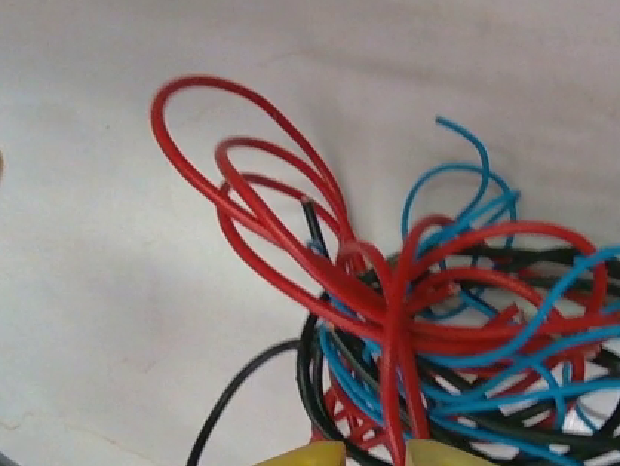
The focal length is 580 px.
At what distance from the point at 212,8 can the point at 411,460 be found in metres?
0.182

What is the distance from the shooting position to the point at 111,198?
26.3 centimetres

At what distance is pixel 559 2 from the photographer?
154 mm

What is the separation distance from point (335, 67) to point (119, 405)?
195 mm

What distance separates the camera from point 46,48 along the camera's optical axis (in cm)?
26.7

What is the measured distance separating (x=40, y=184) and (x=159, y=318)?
0.089 m

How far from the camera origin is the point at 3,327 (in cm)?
32.8

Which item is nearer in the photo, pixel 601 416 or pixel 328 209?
pixel 601 416

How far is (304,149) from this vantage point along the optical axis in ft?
0.658

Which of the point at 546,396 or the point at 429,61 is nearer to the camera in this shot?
the point at 546,396

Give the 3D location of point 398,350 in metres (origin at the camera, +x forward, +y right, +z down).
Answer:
(0.128, 0.020, 0.026)

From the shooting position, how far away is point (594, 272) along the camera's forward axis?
0.141m

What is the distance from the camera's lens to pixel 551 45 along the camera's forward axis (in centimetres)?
15.7

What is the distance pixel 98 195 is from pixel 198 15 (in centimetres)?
9.4

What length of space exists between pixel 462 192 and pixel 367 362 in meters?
0.065

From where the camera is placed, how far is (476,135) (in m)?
0.172

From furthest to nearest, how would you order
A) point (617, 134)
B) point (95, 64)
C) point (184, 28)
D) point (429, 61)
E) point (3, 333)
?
point (3, 333), point (95, 64), point (184, 28), point (429, 61), point (617, 134)

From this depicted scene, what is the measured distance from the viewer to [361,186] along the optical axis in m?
0.196

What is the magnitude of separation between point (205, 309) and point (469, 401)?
13.8cm

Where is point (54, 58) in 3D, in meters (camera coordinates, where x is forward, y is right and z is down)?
(0.265, -0.109, -0.075)

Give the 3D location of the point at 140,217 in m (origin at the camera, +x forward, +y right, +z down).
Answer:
(0.255, -0.071, -0.006)

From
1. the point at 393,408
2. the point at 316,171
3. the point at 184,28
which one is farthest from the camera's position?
the point at 184,28

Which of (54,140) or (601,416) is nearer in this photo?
(601,416)
